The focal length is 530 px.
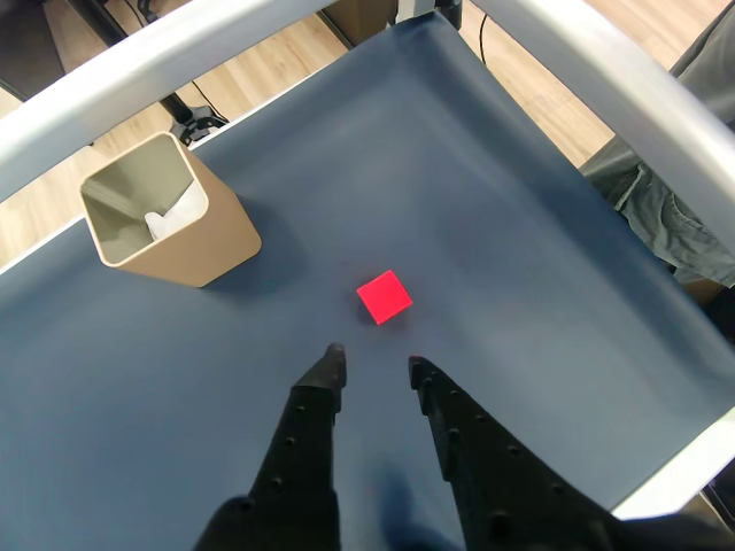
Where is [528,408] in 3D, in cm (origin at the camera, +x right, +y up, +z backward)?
(8.0, -6.9, -22.7)

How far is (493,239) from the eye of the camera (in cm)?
25.6

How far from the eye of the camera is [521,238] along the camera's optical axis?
0.837 feet

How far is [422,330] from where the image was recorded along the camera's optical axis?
9.65 inches

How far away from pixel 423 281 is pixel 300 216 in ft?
0.236

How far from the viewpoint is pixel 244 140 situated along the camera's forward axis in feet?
0.941

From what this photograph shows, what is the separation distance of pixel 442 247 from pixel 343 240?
0.162 feet

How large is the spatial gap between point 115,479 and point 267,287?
0.133 meters

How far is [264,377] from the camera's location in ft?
0.803

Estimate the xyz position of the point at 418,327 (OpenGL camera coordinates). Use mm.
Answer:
(29, -32, -246)

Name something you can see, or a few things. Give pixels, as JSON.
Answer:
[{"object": "cube", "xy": [385, 296]}, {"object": "box", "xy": [173, 227]}]

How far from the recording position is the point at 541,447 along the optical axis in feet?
0.722

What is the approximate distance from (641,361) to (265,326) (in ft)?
0.621

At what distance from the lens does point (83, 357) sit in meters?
0.254

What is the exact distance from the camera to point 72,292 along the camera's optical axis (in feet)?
0.869
